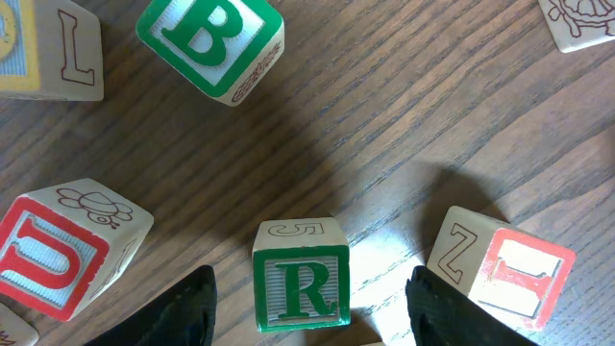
farther of pixel (x=453, y=172) and pixel (x=34, y=60): pixel (x=453, y=172)
range pixel (x=453, y=172) to pixel (x=302, y=239) (cm): 6.8
pixel (x=153, y=207) depth value (cm): 11.9
line length pixel (x=15, y=290) to pixel (x=270, y=146) (cm): 8.9
pixel (x=302, y=239) depth (from camera) (cm): 10.0
estimated 3D distance, pixel (x=341, y=191) to pixel (x=153, y=207) (cm): 7.3
